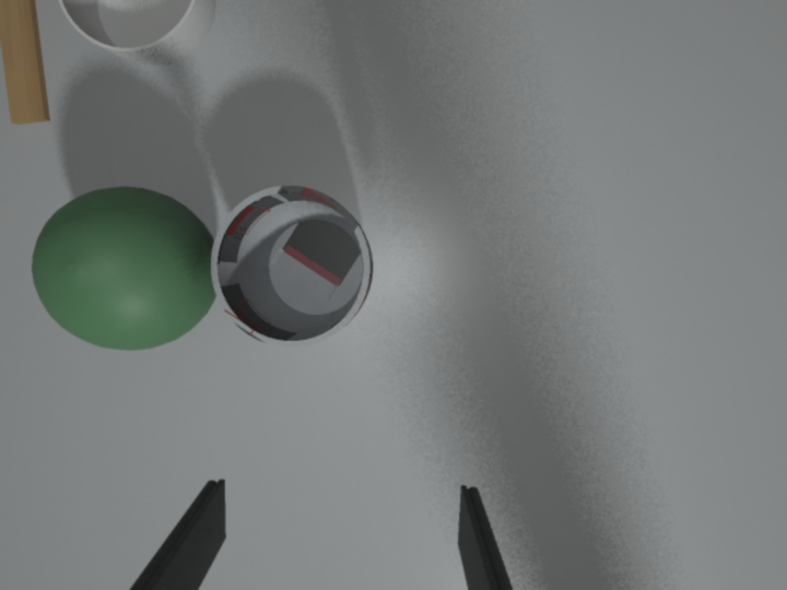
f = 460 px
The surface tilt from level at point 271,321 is 83°.
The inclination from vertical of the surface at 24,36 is 90°.
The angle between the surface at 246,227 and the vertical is 4°.
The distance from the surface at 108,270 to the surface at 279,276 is 0.073 m.
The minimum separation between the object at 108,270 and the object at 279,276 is 0.005 m.
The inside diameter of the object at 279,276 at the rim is 0.056 m.
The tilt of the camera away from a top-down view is 5°.
